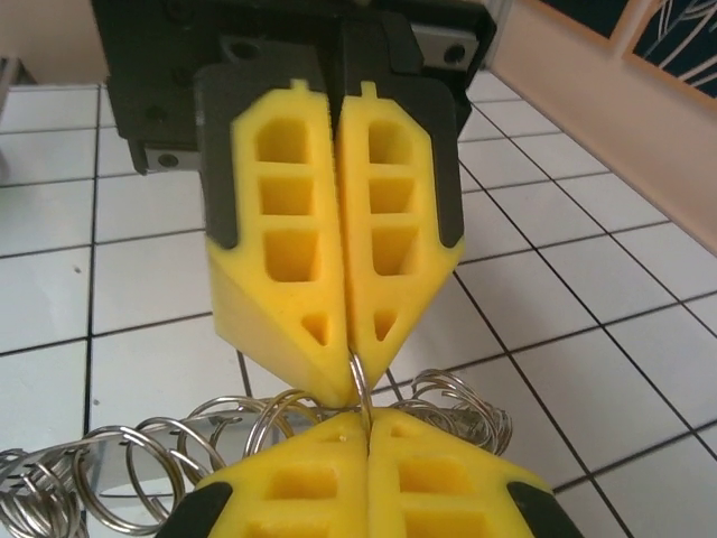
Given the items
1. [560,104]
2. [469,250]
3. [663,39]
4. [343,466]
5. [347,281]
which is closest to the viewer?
[343,466]

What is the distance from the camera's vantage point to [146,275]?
0.362 metres

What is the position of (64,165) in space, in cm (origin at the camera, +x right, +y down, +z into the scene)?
(-30.0, -11.1, 44.7)

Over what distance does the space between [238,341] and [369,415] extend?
1.34 inches

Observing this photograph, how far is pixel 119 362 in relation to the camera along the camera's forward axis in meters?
0.306

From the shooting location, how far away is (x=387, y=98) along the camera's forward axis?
9.8cm

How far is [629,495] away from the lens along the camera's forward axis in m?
0.285

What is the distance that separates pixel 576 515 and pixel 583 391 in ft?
0.310

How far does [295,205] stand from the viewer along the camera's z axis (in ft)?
0.302

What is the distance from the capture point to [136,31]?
9.8cm

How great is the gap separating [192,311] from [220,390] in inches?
2.95

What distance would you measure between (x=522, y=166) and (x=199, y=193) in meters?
0.385

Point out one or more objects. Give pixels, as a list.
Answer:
- keyring (361, 388)

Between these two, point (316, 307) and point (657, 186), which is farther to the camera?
point (657, 186)

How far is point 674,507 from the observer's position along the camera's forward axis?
0.284 m

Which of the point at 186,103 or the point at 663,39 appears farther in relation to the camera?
the point at 663,39

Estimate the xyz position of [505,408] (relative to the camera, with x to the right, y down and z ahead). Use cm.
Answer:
(10.7, 9.7, 31.9)

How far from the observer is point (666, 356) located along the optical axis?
36.9 cm
